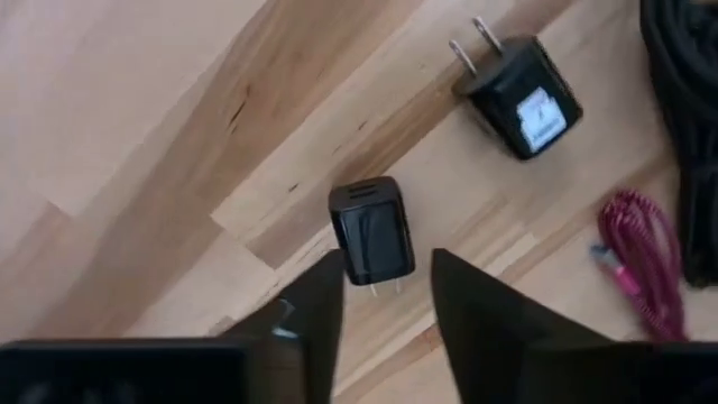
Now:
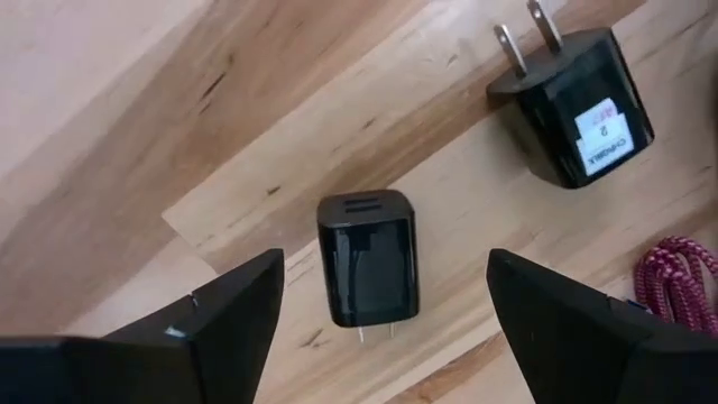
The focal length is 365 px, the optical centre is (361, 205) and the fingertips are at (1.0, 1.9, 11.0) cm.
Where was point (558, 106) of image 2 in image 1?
[503, 99]
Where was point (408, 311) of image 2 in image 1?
[407, 269]
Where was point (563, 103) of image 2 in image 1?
[507, 96]
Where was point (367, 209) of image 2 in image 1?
[366, 194]
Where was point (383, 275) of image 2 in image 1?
[383, 241]
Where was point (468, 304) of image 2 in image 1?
[470, 254]
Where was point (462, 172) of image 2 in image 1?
[442, 155]
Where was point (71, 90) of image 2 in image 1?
[133, 129]
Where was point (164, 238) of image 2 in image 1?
[214, 233]
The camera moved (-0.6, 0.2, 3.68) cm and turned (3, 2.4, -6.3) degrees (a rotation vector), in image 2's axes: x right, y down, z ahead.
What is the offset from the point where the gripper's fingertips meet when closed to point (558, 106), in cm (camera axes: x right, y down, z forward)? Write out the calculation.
Same point in image 1: (503, 99)
Lens distortion: small
With the camera's turn undone = (503, 99) rotated by (-3, -2.4, 6.3) degrees = (493, 136)
Shift in x = 493 - 558 = -65 px
Pixels from centre = 493 - 361 = 132 px
Depth = (focal length × move right - pixels from centre × move ahead) / shift = (365 × (-0.6) - 132 × 3.68) / (-65) = (-219 - 485.76) / (-65) = -704.76 / (-65) = 10.8 cm
Right of the camera = (x - centre x) × depth / focal length = (558 - 361) × 10.8 / 365 = 5.8 cm
Down from the camera = (y - centre y) × depth / focal length = (106 - 205) × 10.8 / 365 = -2.9 cm
From the fingertips = (right, down, depth) - fingertips = (5.8, -2.9, 10.8) - (1.0, 1.9, 11.0) = (4.8, -4.8, -0.2) cm
Between the fingers? no
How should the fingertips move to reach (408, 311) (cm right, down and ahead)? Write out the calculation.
Same point in image 1: (407, 269)
Lens distortion: small
With the camera's turn undone = (407, 269) rotated by (-3, -2.4, 6.3) degrees = (384, 292)
Shift in x = 384 - 408 = -24 px
Pixels from centre = 384 - 361 = 23 px
Depth = (focal length × move right - pixels from centre × move ahead) / shift = (365 × (-0.6) - 23 × 3.68) / (-24) = (-219 - 84.64) / (-24) = -303.64 / (-24) = 12.7 cm
Right of the camera = (x - centre x) × depth / focal length = (408 - 361) × 12.7 / 365 = 1.6 cm
Down from the camera = (y - centre y) × depth / focal length = (311 - 205) × 12.7 / 365 = 3.7 cm
From the fingertips = (right, down, depth) - fingertips = (1.6, 3.7, 12.7) - (1.0, 1.9, 11.0) = (0.6, 1.8, 1.7) cm
Between the fingers? no
